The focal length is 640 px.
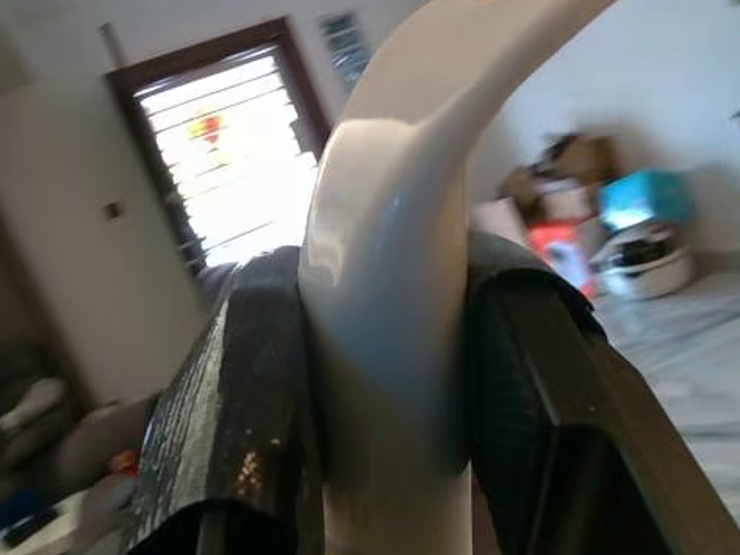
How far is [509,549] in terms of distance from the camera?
2.86 inches

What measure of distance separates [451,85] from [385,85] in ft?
0.036

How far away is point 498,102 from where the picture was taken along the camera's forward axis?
0.223 ft

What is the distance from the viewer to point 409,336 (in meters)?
0.070

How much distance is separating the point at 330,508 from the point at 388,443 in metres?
0.013

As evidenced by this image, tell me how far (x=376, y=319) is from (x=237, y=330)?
0.049 ft

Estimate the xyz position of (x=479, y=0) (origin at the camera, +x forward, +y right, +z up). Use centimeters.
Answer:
(7.3, 1.3, 3.2)

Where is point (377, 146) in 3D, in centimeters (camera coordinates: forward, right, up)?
(6.7, 0.1, 1.4)

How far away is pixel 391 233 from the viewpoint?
6.6 centimetres

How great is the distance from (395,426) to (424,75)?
0.040 metres

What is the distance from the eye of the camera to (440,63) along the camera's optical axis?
70mm

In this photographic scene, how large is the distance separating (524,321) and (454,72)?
0.028m

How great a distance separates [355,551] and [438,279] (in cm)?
4.0

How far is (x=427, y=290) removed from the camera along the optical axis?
0.225ft

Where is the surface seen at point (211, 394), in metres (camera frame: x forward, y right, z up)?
(0.059, -0.015, -0.011)

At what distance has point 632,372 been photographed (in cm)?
6.9

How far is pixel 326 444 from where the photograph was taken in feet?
0.257

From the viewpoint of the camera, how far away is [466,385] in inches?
3.07
